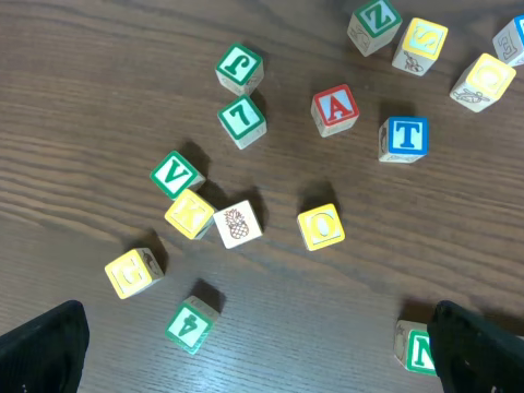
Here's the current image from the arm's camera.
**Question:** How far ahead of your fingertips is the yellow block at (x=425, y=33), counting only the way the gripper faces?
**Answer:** Approx. 246 mm

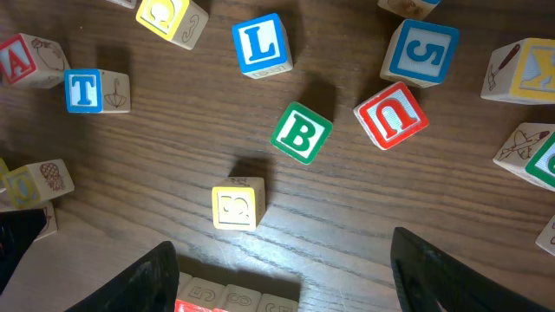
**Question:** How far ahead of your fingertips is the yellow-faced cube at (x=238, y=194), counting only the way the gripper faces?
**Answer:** Approx. 87 mm

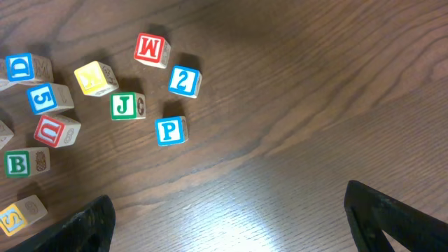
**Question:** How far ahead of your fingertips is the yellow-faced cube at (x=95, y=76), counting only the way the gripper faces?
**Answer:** Approx. 182 mm

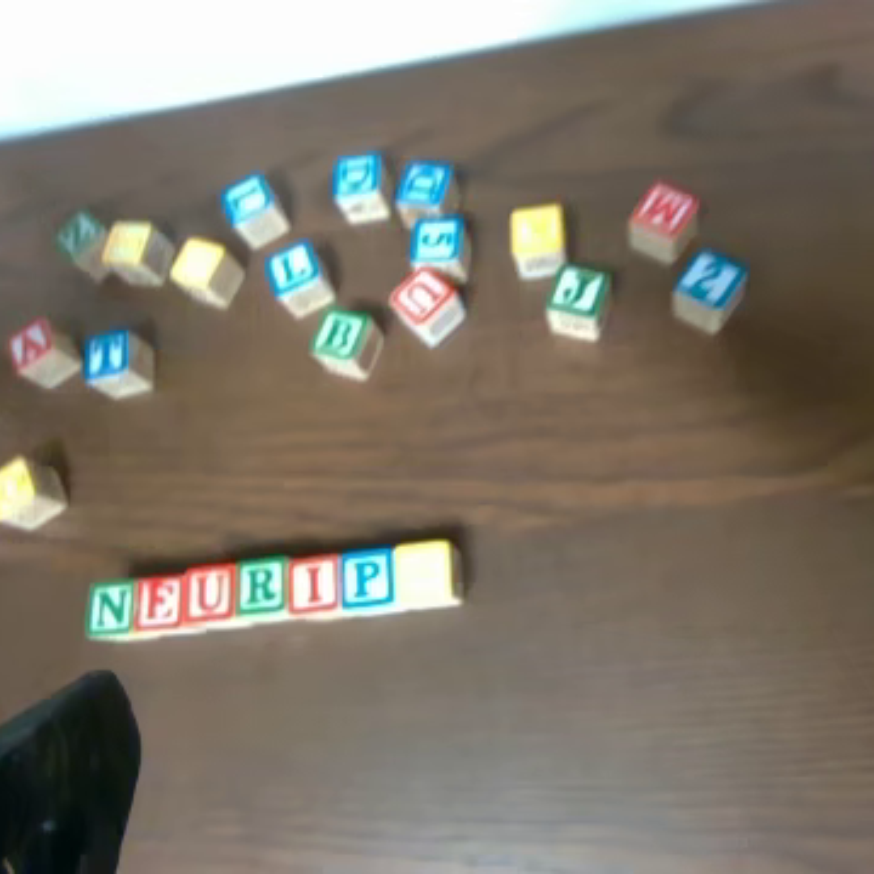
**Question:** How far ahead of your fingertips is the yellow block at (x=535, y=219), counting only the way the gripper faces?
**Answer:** Approx. 411 mm

